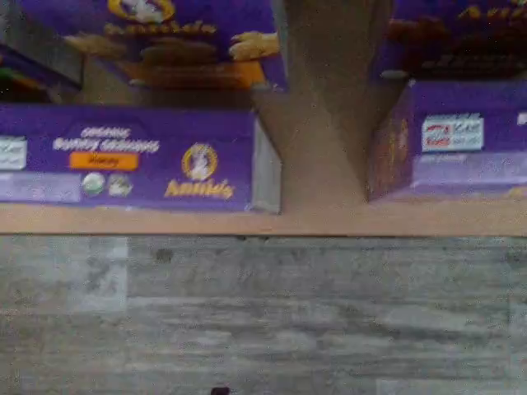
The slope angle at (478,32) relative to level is 89°.
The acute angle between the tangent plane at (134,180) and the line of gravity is 88°.
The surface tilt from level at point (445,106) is 4°.
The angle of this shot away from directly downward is 6°.
